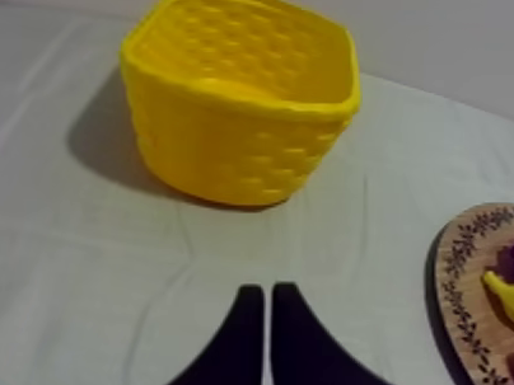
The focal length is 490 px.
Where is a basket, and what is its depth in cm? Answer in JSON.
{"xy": [241, 67], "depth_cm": 54.9}
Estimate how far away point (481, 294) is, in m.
0.398
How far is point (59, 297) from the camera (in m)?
0.309
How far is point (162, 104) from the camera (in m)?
0.345
